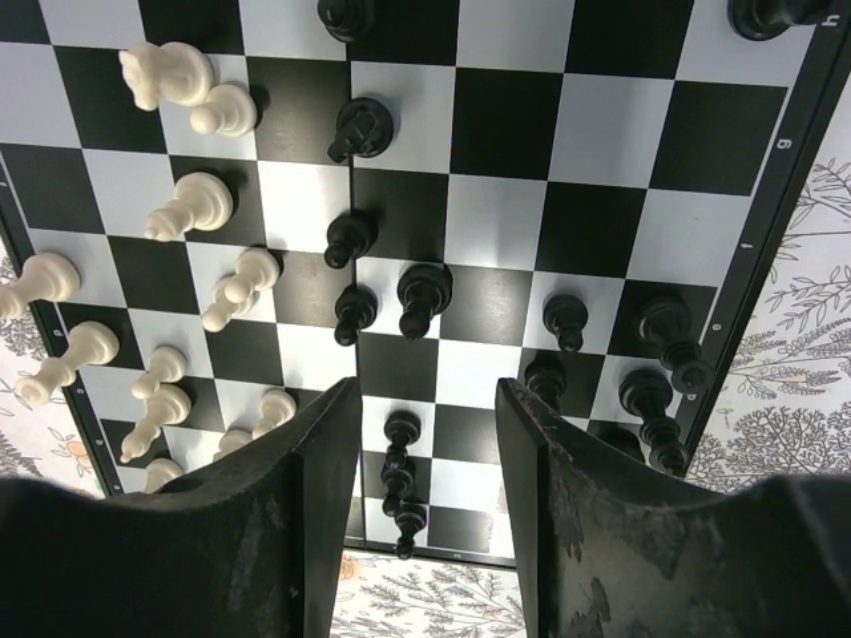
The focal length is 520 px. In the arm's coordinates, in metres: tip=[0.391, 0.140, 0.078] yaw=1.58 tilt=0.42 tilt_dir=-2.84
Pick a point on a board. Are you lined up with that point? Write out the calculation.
Board: at (589, 149)
Where the gripper would land: (444, 313)
Error right in the picture ≈ 0.046 m
Error up in the picture ≈ 0.060 m
Picture right, in the arm's axes = (cos(yaw), sin(yaw)) = (cos(1.58), sin(1.58)) = (-0.009, 1.000)
Picture up, in the arm's axes = (-sin(yaw), cos(yaw)) = (-1.000, -0.009)
Move = error right * picture right + error up * picture up = 0.046 * (-0.009, 1.000) + 0.060 * (-1.000, -0.009) = (-0.060, 0.045) m
New position = tip + move = (0.391, 0.140) + (-0.060, 0.045) = (0.331, 0.185) m
Length of the move = sqrt((-0.060)^2 + 0.045^2) = 0.075 m
Lined up (within 0.02 m)? 0.075 >= 0.02, so no
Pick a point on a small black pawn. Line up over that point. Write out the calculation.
Small black pawn: at (423, 291)
Where the gripper would land: (444, 313)
Error right in the picture ≈ -0.006 m
Error up in the picture ≈ 0.014 m
Picture right, in the arm's axes = (cos(yaw), sin(yaw)) = (cos(1.58), sin(1.58)) = (-0.009, 1.000)
Picture up, in the arm's axes = (-sin(yaw), cos(yaw)) = (-1.000, -0.009)
Move = error right * picture right + error up * picture up = -0.006 * (-0.009, 1.000) + 0.014 * (-1.000, -0.009) = (-0.014, -0.006) m
New position = tip + move = (0.391, 0.140) + (-0.014, -0.006) = (0.377, 0.134) m
Length of the move = sqrt((-0.014)^2 + (-0.006)^2) = 0.015 m
Lined up before the move (within 0.02 m)? 0.015 < 0.02, so yes
